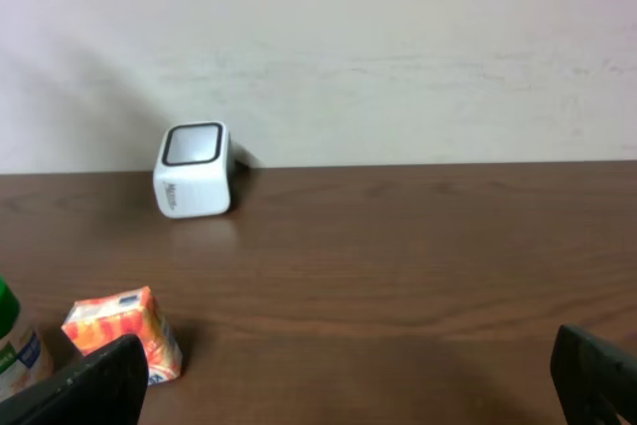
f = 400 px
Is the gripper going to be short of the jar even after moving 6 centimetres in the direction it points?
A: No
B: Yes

B: Yes

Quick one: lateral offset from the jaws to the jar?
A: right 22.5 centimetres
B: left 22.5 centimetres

B: left 22.5 centimetres

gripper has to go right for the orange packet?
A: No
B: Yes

A: No

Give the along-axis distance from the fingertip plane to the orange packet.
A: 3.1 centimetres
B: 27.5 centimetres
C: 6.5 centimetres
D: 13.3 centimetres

D: 13.3 centimetres

